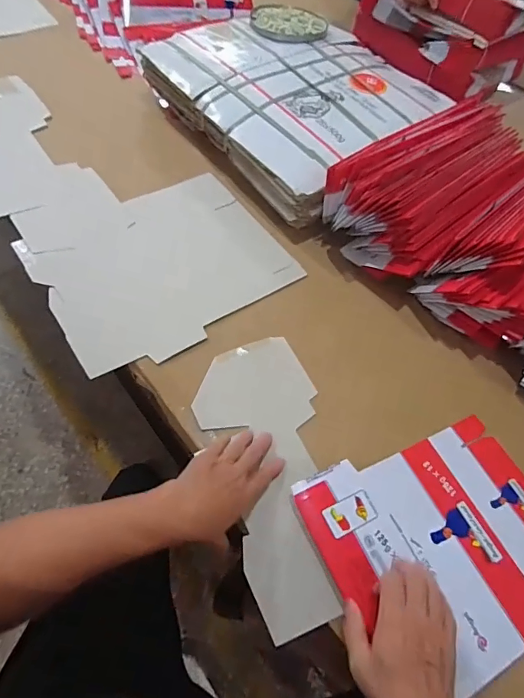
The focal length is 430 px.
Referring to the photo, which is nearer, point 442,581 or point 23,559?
point 23,559

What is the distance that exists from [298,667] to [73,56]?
1.548 meters

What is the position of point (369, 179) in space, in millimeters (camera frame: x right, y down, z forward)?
(160, -252, 642)

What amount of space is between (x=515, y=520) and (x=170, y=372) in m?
0.476

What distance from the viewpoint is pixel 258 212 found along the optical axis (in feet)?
2.622

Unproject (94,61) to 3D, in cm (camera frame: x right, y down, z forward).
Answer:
(-40.9, -70.3, 105.7)

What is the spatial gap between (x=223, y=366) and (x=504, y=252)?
41.5cm

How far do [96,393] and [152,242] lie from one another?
0.688m

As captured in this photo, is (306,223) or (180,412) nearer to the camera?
(180,412)

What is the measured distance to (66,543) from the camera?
1.165 feet

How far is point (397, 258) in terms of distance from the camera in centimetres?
69.2

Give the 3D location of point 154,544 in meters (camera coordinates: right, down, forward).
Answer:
(-0.094, 0.172, 0.379)

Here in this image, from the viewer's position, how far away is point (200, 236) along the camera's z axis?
806 millimetres

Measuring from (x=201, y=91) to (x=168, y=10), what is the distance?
49.5 cm

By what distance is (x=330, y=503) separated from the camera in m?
0.503

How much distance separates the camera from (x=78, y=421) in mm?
1283

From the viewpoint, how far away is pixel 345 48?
36.21 inches

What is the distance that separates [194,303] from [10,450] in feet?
2.417

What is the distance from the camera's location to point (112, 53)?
102.8 centimetres

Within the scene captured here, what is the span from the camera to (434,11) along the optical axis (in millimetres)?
949

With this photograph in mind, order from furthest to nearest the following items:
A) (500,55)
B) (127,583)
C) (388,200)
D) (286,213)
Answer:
(500,55) > (286,213) > (388,200) > (127,583)

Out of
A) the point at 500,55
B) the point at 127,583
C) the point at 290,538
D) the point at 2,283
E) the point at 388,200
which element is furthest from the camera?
the point at 2,283

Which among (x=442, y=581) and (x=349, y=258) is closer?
(x=442, y=581)
